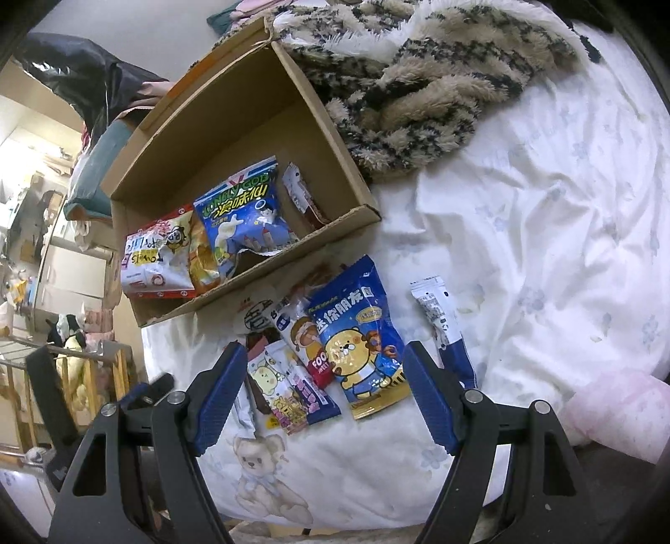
Question: Could you check if the blue bear-print pouch at (x=362, y=339) is closer to the camera than 150 mm? Reply YES or NO.
Answer: NO

Question: Where in the image do you see a blue chip bag, and how far from the camera (in millimeters)?
Answer: (x=243, y=213), 235 mm

Question: Give me the range from the camera to the brown cardboard box at (x=335, y=138).
Answer: 163 mm

